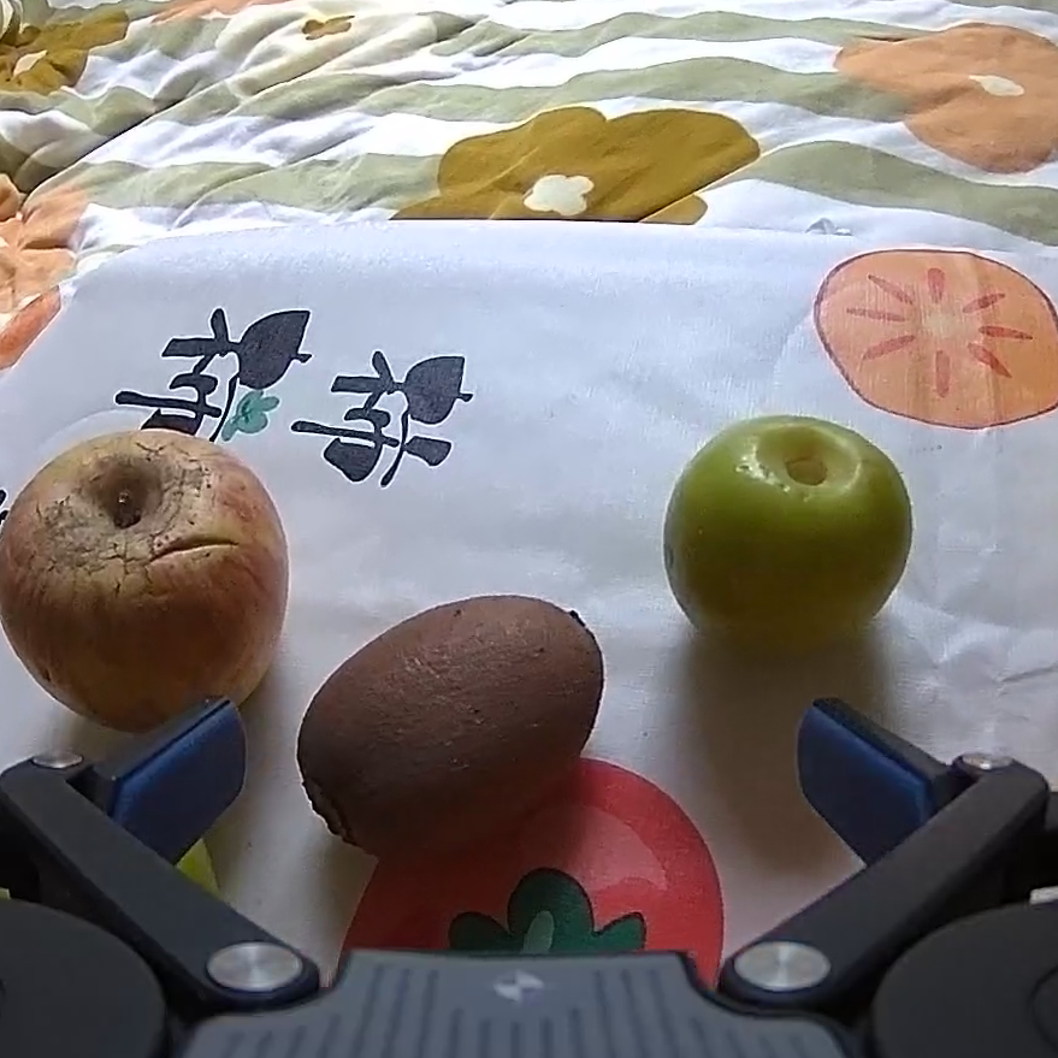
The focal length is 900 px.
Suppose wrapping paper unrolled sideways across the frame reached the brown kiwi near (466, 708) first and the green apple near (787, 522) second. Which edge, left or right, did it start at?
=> Left
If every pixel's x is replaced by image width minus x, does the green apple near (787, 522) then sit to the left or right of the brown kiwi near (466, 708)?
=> Left
